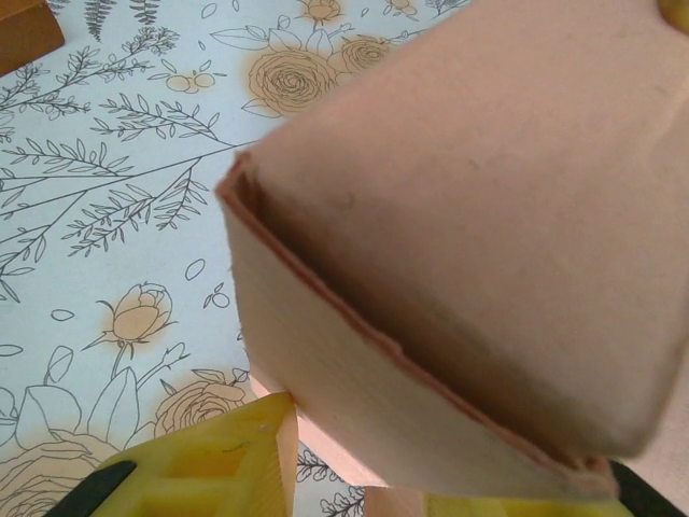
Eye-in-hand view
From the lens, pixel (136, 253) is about 13.6 centimeters away.
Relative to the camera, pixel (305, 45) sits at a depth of 19.6 centimeters.
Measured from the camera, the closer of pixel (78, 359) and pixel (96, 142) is pixel (78, 359).
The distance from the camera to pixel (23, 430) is 10.9 centimeters.
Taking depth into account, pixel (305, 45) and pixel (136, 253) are 12.5 centimeters apart.
